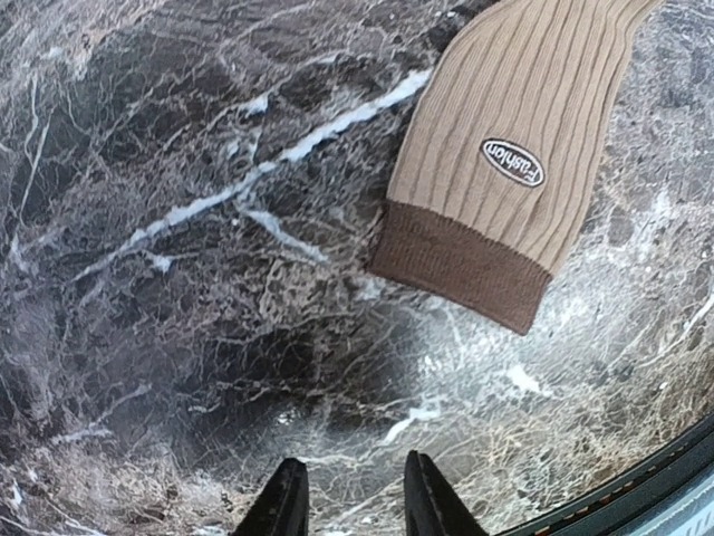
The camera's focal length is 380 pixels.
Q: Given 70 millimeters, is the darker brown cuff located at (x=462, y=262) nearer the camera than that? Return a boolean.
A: False
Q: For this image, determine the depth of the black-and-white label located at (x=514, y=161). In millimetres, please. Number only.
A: 136
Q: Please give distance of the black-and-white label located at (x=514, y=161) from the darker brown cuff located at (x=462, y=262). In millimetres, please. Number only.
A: 46
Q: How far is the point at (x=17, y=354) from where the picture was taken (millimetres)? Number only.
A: 142
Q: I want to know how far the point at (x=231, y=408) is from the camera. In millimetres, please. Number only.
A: 143
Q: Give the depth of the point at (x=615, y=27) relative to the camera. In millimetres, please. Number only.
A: 130
